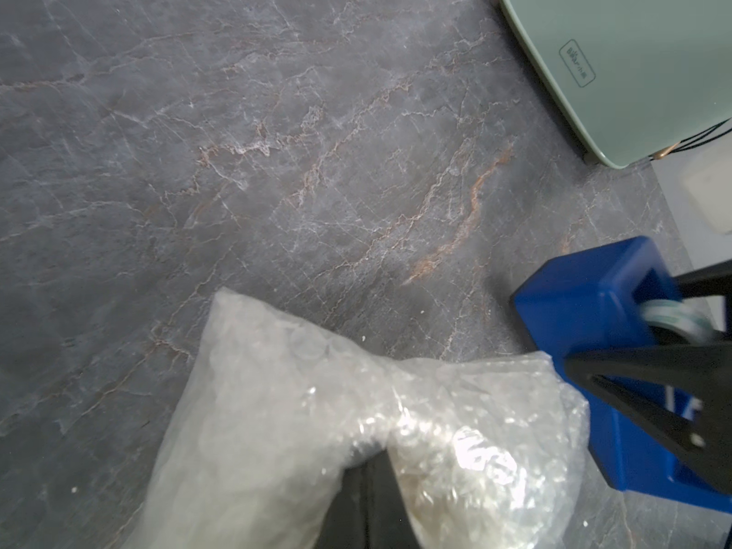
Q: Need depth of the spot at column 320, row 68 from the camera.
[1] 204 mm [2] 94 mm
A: 1
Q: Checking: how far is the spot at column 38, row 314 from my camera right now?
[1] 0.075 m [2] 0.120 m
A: 2
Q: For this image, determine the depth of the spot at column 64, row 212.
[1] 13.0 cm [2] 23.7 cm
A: 1
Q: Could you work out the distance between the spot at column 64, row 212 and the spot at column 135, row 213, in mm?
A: 25 mm
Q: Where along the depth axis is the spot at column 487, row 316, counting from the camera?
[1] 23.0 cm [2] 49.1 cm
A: 1
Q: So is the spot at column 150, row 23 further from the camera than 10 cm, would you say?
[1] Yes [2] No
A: 1
